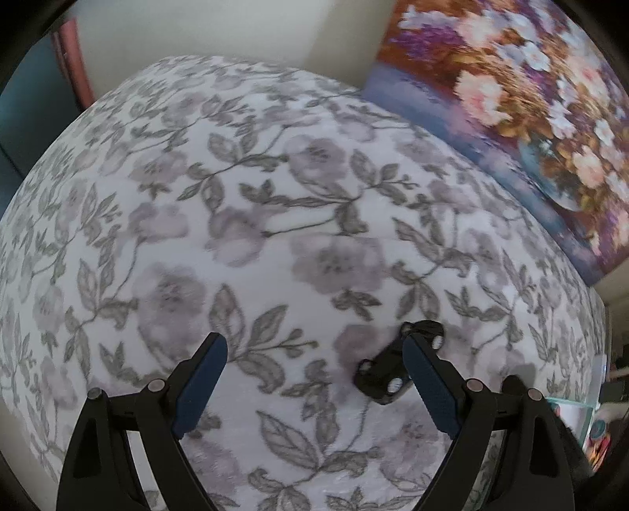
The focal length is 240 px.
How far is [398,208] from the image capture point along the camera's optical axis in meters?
0.210

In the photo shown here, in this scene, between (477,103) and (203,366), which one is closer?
(203,366)

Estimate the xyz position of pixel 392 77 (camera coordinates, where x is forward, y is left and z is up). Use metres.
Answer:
(0.234, -0.106, 0.258)

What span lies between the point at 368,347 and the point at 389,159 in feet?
0.636

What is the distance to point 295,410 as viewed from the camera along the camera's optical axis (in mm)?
142

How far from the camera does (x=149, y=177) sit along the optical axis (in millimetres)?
188

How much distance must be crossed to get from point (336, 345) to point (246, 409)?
7.7 centimetres

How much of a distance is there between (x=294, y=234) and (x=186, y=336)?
0.112 meters

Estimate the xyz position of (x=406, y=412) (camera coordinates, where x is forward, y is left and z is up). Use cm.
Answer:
(14.9, -7.0, -10.7)

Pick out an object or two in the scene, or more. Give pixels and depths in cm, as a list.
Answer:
- floral blanket (256,197): 19.4 cm
- black toy car (397,366): 13.6 cm

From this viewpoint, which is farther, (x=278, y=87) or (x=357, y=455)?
(x=278, y=87)

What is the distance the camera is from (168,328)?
0.483 feet

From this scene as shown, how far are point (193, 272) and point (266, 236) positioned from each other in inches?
2.47

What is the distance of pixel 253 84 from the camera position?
264 millimetres

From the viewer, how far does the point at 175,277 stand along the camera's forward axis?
0.160 meters

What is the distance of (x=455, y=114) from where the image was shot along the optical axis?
0.231 m

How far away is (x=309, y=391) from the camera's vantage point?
0.148m

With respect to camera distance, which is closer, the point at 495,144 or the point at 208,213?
the point at 208,213
